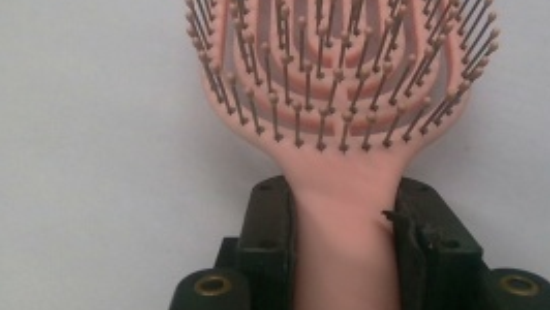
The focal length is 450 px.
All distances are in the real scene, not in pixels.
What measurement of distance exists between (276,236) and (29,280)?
0.08m

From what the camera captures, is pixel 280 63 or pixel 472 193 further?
pixel 472 193

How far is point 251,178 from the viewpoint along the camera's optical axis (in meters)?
0.13

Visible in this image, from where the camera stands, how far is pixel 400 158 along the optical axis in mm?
92

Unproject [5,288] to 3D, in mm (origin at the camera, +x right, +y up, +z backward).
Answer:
(-71, -35, -121)

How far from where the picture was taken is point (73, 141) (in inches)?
5.41

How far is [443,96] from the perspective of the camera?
9.3 centimetres

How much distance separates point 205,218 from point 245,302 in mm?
63

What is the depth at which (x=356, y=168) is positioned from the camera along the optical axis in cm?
9.1

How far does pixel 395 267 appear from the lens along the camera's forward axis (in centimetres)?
8.4

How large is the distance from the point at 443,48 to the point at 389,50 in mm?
13

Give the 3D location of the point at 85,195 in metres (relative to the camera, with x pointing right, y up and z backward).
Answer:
(-0.053, -0.012, -0.130)

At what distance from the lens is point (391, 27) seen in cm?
9.2

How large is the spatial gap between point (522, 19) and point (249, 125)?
0.352 feet

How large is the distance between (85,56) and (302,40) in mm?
89

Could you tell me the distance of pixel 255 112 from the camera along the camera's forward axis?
0.301 feet

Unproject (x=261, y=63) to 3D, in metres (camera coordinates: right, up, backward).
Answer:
(-0.003, 0.019, -0.096)

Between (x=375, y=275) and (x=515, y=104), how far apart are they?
0.269 feet

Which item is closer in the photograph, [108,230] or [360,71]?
[360,71]

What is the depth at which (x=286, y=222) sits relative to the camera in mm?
81

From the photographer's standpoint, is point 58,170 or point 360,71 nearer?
point 360,71
